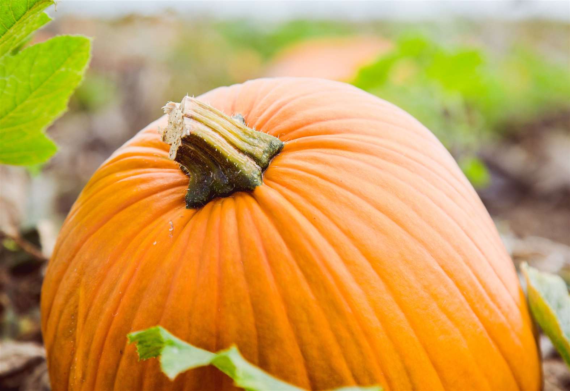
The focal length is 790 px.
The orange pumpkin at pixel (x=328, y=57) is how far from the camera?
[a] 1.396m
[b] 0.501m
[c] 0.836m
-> [a]
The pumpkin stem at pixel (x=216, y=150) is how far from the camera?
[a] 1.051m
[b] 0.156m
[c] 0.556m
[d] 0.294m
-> [c]
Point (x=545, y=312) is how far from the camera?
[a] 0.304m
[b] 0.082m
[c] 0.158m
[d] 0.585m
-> [d]
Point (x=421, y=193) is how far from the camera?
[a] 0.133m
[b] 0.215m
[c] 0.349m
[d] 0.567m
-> [d]
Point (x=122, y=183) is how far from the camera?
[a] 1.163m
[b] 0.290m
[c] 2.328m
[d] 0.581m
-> [d]
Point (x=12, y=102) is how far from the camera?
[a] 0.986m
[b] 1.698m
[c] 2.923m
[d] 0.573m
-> [d]
